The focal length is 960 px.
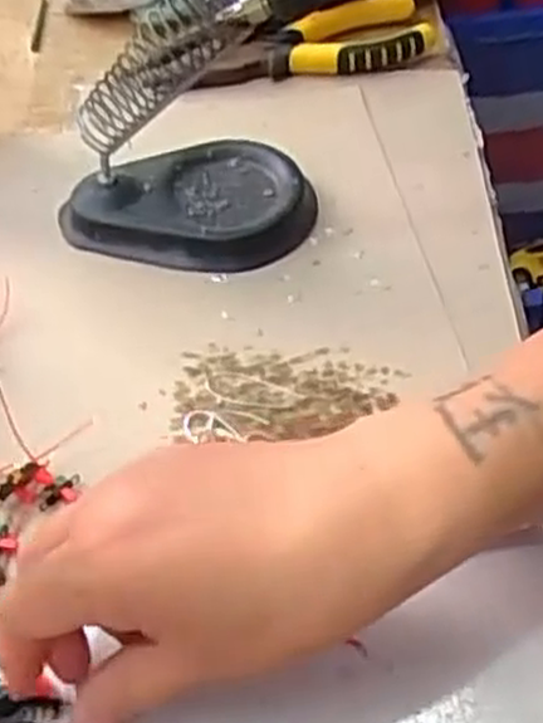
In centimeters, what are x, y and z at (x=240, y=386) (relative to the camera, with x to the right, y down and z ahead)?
(-1.3, 1.0, 39.2)

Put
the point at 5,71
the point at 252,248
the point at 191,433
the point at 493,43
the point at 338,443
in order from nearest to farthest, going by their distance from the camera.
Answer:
the point at 338,443 → the point at 191,433 → the point at 252,248 → the point at 5,71 → the point at 493,43

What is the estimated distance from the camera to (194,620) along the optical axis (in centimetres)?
26.3

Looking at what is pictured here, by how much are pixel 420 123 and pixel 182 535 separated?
318mm

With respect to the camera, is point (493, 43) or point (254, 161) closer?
point (254, 161)

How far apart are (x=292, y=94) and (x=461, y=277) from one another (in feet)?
0.53

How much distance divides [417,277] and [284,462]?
17.3 centimetres

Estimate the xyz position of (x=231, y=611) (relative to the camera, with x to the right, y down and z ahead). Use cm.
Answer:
(-1.1, 6.9, 26.2)

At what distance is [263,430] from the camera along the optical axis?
37.7 centimetres

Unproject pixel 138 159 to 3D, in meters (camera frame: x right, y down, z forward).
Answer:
(-0.066, -0.100, 0.474)

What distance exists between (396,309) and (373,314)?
10 millimetres

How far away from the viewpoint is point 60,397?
393mm

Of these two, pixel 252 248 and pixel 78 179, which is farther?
pixel 78 179

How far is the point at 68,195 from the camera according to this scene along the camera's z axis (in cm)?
48.0

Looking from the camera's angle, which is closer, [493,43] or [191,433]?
[191,433]

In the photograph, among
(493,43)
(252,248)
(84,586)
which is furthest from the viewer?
(493,43)

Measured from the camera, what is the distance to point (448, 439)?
278mm

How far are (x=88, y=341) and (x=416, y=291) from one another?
0.482 feet

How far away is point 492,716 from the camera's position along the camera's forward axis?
30.5 centimetres

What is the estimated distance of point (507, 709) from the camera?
12.06 inches

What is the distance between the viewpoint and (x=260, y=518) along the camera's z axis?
0.870ft

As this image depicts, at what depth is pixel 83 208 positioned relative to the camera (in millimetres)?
456

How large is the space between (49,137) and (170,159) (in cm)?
8.7
